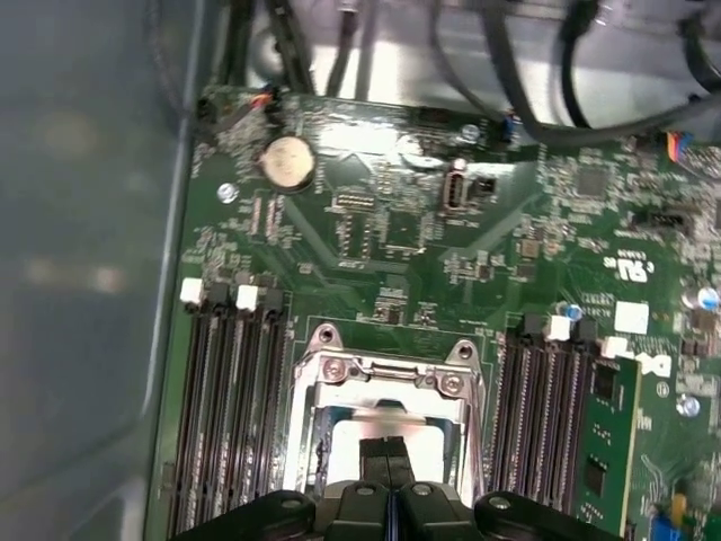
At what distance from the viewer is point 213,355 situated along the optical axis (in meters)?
0.18

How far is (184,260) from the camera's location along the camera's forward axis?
18.0 centimetres

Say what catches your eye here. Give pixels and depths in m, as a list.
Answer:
- green board (372,255): 0.180 m

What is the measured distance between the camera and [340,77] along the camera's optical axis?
197 millimetres

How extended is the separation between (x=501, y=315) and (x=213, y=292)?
112mm

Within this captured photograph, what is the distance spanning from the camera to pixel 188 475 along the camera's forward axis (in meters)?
0.18

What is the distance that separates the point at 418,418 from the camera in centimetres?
17.2

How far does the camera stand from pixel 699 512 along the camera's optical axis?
0.16m

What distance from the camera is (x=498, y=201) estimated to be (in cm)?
18.1

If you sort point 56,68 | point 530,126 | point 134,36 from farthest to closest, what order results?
point 530,126
point 134,36
point 56,68

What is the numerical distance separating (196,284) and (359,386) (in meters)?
0.07

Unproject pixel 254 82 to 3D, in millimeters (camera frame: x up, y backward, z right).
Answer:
(86, -199, -47)

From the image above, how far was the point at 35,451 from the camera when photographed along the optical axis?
0.11 m

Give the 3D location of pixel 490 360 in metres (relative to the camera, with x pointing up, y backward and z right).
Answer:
(-0.034, -0.179, 0.053)

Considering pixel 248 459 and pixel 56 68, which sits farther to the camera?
pixel 248 459

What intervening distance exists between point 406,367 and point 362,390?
0.02 meters

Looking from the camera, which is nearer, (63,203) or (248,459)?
(63,203)
